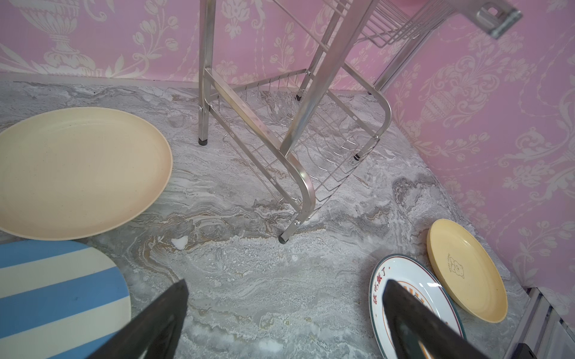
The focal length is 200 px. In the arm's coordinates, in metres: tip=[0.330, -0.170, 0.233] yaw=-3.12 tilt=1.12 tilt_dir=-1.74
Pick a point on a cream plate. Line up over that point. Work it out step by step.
Cream plate: at (86, 160)
Going straight down, the gripper lands at: (221, 318)
Offset right in the image ≈ -0.221 m
Offset up in the image ≈ 0.179 m
Image right, in the arm's axes = (cos(yaw), sin(yaw)) = (cos(-3.12), sin(-3.12)) = (-1.000, -0.022)
Image up, in the arm's axes = (-sin(yaw), cos(yaw)) = (0.022, -1.000)
Move = offset right · image right + offset up · image up = -0.221 · (-1.000, -0.022) + 0.179 · (0.022, -1.000) = (0.225, -0.174) m
Goal = tip + move = (0.330, -0.170) + (0.225, -0.174) = (0.555, -0.344) m
Distance to move = √(0.225² + (-0.174)²) = 0.284 m
Lined up before the move (within 0.02 m)? 0.284 ≥ 0.02, so no
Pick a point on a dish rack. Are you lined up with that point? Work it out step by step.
Dish rack: at (284, 146)
Going straight down, the gripper lands at: (221, 318)
Offset right in the image ≈ 0.025 m
Offset up in the image ≈ 0.146 m
Image right, in the arm's axes = (cos(yaw), sin(yaw)) = (cos(-3.12), sin(-3.12)) = (-1.000, -0.022)
Image up, in the arm's axes = (-sin(yaw), cos(yaw)) = (0.022, -1.000)
Move = offset right · image right + offset up · image up = 0.025 · (-1.000, -0.022) + 0.146 · (0.022, -1.000) = (-0.022, -0.147) m
Goal = tip + move = (0.330, -0.170) + (-0.022, -0.147) = (0.308, -0.317) m
Distance to move = √((-0.022)² + (-0.147)²) = 0.149 m
Lined up (within 0.02 m)? 0.149 ≥ 0.02, so no
